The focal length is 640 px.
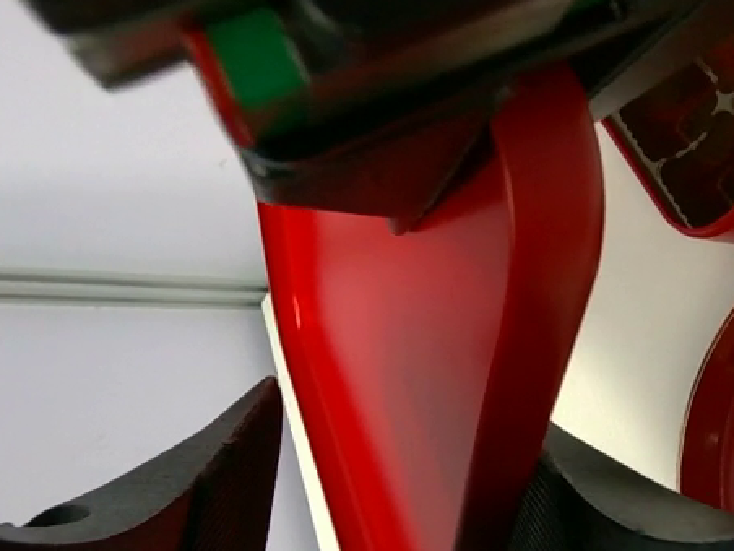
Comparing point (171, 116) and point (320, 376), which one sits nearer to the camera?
point (320, 376)

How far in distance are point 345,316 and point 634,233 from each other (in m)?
0.228

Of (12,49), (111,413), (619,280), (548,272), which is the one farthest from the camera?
(111,413)

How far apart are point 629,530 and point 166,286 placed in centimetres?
76.0

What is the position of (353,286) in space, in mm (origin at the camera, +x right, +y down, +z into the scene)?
(-4, 4, 196)

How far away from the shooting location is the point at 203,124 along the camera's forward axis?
0.597 m

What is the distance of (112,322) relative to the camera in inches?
29.06

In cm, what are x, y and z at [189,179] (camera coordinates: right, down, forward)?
(-17.6, -9.4, 65.0)

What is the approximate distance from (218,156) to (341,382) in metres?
0.441

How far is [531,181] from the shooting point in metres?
0.061

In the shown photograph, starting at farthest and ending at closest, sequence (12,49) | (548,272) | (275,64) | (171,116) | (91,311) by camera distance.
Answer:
1. (91,311)
2. (171,116)
3. (12,49)
4. (548,272)
5. (275,64)

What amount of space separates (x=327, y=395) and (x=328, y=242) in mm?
70

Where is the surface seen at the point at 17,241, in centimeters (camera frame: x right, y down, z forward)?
(-35.2, -3.4, 65.9)

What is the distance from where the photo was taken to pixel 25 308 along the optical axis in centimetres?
69.9

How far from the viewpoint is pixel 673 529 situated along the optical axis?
2.45 inches

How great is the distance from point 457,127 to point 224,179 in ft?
2.064

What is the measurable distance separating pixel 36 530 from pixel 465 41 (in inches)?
2.49

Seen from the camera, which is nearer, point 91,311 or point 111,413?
point 111,413

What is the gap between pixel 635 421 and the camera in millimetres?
361

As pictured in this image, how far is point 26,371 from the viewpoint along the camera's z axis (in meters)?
0.663

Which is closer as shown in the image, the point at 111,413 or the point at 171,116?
the point at 171,116

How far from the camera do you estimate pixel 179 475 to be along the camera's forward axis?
0.293 ft

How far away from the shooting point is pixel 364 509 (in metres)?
0.216
